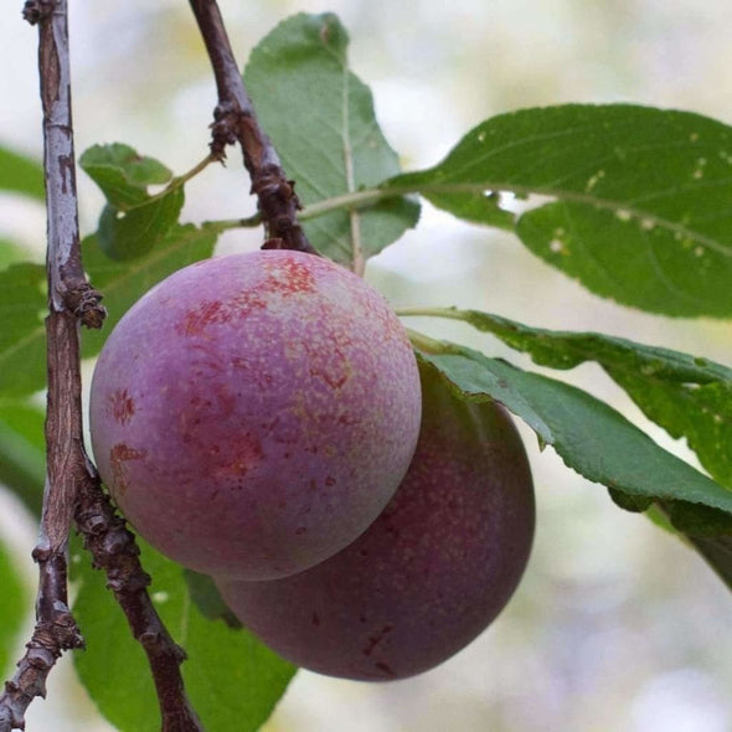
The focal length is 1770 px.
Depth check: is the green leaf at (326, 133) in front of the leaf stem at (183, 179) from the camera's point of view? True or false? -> False.
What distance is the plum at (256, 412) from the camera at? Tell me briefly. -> Approximately 22.9 centimeters.
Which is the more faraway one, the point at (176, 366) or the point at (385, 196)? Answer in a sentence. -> That's the point at (385, 196).
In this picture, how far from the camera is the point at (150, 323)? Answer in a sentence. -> The point at (150, 323) sits about 23.7 centimeters away.
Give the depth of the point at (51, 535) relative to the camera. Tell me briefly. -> Around 21.8 centimeters.
